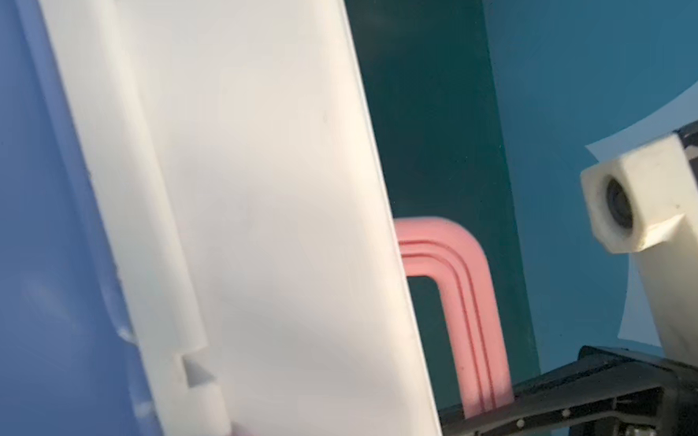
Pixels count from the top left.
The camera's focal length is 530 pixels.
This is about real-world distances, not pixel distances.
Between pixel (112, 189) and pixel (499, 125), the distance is 57.7 centimetres.
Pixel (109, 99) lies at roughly 10.7 centimetres from the camera.
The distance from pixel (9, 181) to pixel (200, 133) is 3.8 centimetres.
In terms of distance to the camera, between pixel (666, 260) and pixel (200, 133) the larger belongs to pixel (666, 260).
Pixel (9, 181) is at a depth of 10.8 centimetres.
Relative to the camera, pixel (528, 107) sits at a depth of 63.8 centimetres.
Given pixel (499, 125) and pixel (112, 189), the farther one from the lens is pixel (499, 125).
